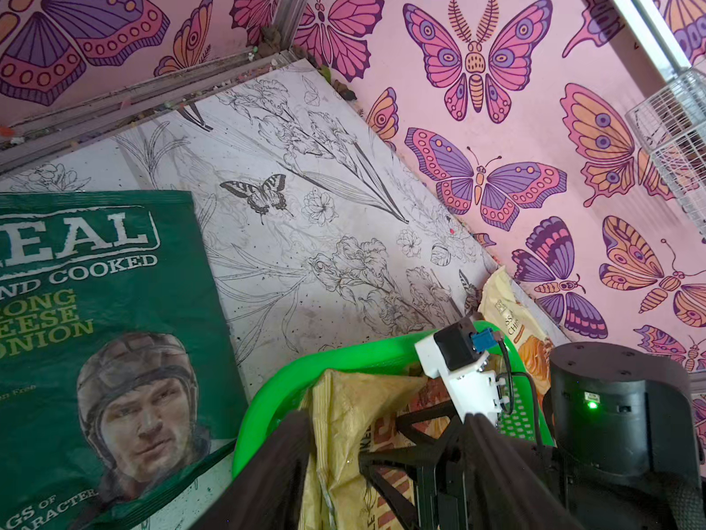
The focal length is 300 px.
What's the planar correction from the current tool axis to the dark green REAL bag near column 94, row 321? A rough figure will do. left 234 millimetres / down 60 millimetres
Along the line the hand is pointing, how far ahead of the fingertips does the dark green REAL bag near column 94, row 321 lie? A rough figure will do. 128 millimetres
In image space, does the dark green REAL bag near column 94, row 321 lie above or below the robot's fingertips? above
